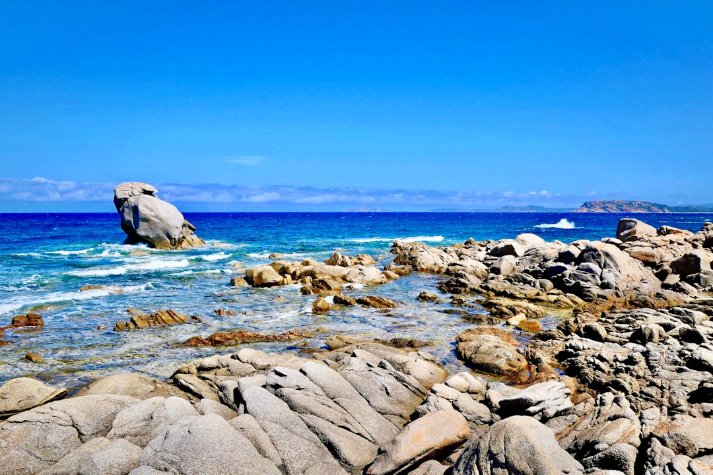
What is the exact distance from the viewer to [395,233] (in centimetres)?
7856

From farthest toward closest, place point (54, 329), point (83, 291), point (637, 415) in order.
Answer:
point (83, 291)
point (54, 329)
point (637, 415)

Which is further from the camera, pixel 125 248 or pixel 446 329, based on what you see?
pixel 125 248

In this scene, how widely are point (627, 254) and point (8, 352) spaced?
2711cm

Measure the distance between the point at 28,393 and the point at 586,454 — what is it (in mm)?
10189

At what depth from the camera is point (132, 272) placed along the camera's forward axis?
28.9 meters

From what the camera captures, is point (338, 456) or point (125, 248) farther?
point (125, 248)

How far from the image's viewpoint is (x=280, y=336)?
15398mm

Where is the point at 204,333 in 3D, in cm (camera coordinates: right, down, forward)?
(-533, 336, 1589)

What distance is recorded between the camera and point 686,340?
12617 mm

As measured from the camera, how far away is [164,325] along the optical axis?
1677cm

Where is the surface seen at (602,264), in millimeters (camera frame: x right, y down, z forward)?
(12359, 1344, 22797)

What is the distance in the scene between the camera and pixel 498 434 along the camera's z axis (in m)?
6.41

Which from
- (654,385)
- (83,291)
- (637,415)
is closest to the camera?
(637,415)

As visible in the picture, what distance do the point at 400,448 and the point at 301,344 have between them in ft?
26.4

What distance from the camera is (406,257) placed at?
34156mm

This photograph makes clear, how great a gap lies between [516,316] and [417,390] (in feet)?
29.9

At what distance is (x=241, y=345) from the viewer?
577 inches

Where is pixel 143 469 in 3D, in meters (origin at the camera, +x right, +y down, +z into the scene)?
(-2.95, 3.21, 6.28)

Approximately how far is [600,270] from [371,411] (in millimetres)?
18226

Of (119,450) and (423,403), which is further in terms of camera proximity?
(423,403)

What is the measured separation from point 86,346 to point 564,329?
1556 cm

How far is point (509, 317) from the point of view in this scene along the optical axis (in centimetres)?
1805
